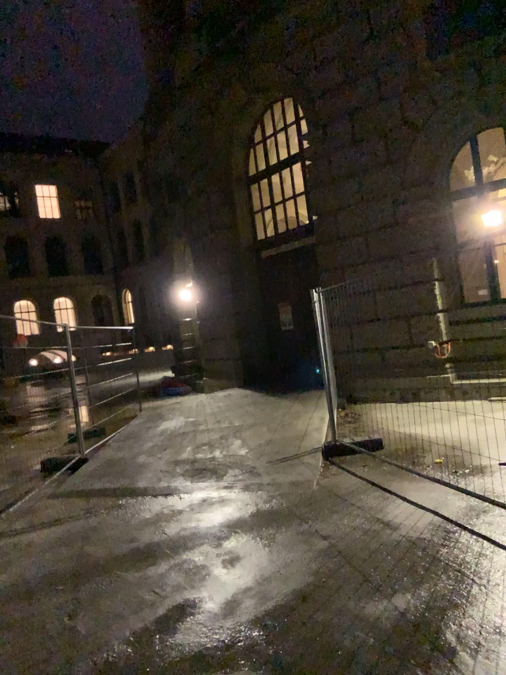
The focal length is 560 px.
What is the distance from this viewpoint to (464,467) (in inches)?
169

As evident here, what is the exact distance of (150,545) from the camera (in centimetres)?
410

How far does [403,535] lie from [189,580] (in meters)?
1.43

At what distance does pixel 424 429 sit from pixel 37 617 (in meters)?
3.13

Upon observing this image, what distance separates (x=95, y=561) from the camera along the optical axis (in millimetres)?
3920

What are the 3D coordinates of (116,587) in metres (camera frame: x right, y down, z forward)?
(-0.83, 1.58, 3.44)

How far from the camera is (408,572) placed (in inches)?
126

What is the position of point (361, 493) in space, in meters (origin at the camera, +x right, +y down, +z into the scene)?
(0.92, 1.38, 4.75)

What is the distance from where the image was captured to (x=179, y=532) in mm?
4309

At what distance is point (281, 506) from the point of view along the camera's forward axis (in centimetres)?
467

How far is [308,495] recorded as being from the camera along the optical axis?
4.88 meters

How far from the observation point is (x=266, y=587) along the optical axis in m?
3.19

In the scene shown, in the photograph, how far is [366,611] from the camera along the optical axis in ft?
9.29

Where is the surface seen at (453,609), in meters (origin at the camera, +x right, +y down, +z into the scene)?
(1.00, 1.38, 2.79)
